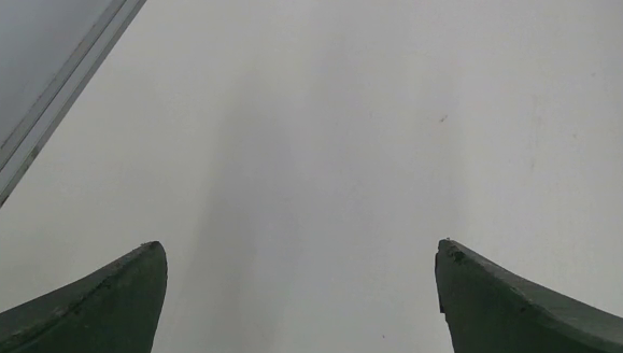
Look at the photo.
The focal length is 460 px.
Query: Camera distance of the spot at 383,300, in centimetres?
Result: ~23.6 centimetres
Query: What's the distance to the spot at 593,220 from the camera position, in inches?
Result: ~10.4 inches
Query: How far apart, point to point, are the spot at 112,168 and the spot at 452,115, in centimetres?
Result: ~22.1 centimetres
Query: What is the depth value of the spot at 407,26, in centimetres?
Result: ~36.6 centimetres
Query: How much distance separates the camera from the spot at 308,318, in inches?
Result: ~9.1 inches
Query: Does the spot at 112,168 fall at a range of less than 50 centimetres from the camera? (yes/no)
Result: Yes
